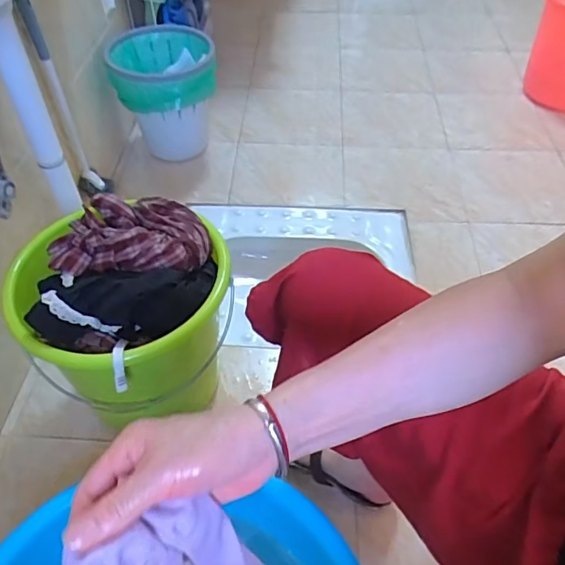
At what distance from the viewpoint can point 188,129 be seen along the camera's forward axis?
1.245 meters

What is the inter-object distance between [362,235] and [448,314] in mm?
866

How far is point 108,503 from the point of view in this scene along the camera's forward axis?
0.926 ft

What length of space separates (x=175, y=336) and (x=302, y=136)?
0.907 m

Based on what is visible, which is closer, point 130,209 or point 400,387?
point 400,387

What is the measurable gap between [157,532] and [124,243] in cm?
45.1

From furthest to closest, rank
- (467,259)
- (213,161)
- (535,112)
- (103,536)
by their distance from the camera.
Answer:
(535,112) > (213,161) > (467,259) > (103,536)

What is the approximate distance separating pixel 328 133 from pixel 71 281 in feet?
3.090

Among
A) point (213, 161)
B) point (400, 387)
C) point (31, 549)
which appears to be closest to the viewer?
point (400, 387)

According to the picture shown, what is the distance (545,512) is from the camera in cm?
39.4

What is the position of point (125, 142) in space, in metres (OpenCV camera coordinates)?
(-0.413, -0.368, 1.322)

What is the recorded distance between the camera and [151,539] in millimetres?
289

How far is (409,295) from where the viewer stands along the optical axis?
49.2 centimetres

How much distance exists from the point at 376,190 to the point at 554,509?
983 millimetres

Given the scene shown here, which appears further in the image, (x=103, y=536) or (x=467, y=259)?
(x=467, y=259)

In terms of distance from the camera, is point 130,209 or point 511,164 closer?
point 130,209

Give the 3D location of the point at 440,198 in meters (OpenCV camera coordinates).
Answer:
(0.404, -0.215, 1.280)

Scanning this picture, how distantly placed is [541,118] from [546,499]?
138.1 cm

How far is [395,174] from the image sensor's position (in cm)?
134.1

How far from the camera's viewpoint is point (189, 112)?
1183 millimetres

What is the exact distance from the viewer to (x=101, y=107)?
3.923 ft

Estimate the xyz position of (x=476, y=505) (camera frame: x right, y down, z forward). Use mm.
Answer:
(175, 201, 451)

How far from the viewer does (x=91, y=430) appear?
0.874 meters
